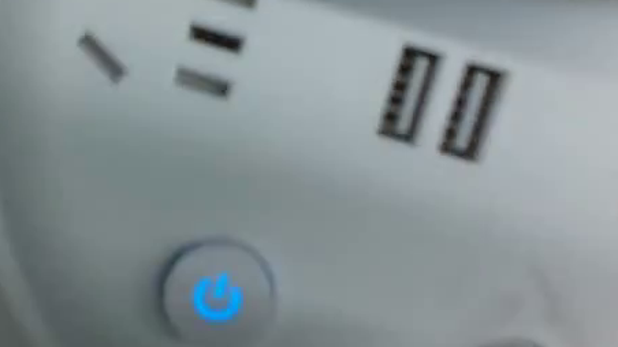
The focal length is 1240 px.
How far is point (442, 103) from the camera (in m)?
0.165
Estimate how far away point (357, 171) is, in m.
0.167
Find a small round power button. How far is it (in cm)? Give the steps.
Pixel: (220, 298)
Edges: (162, 295), (274, 295)
Size in pixels = 274 - 162 = 112 px
Real size: about 1.5 cm
Distance from the camera = focal length * real size / size in pixels = 1240 * 1.5 / 112 = 16.6 cm
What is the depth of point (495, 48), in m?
0.164
